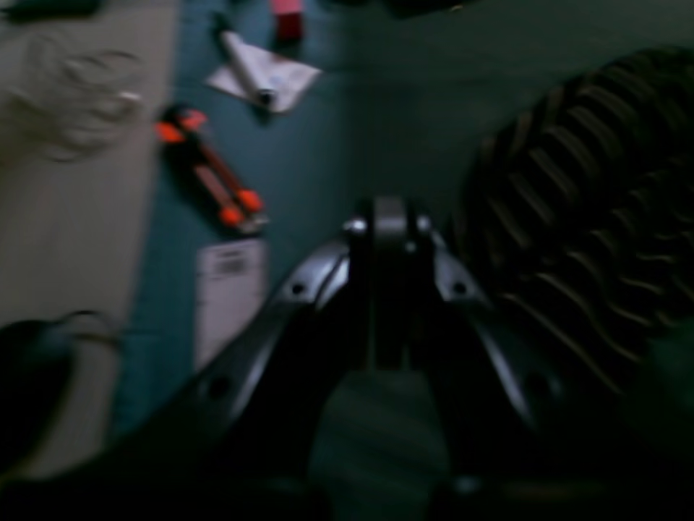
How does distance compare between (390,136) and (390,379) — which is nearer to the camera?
(390,379)

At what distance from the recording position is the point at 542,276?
0.288m

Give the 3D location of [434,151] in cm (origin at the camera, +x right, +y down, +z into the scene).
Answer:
(8.3, -10.2, 36.2)

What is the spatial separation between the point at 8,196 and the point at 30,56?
179 millimetres

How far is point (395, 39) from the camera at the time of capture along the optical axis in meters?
0.428

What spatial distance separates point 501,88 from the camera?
391 millimetres

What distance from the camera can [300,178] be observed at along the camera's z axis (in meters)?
0.357

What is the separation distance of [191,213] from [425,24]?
1.075 feet

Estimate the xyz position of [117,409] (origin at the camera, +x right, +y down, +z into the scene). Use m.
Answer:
(-0.144, 0.094, 0.263)

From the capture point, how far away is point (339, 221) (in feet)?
1.101

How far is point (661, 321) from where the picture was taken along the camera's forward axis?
0.277 m

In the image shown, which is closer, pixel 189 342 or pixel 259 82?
pixel 189 342

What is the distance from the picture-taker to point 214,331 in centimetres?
28.3

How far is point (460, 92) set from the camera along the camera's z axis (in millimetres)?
391

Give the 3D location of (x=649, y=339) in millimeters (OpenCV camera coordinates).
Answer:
(230, 60, 273)

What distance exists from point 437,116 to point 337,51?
0.134 metres

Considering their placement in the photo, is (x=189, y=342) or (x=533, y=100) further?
(x=533, y=100)

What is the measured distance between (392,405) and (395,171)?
0.660 feet

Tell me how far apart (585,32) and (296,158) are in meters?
0.361

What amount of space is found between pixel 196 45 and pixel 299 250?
0.895ft

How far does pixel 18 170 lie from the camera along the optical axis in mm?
373
